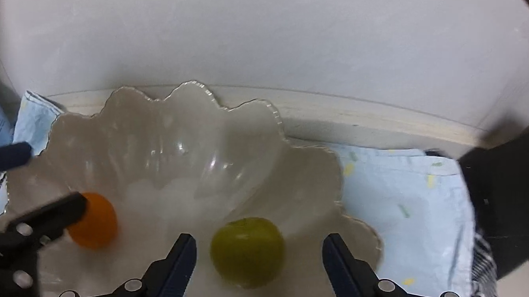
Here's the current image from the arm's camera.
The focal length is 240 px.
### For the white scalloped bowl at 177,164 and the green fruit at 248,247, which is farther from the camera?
The white scalloped bowl, it's more distant.

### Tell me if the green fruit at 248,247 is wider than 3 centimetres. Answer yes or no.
yes

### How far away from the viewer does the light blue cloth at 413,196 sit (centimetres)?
Estimated at 20.9 centimetres.

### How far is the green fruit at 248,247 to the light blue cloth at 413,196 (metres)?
Looks like 0.177 metres.

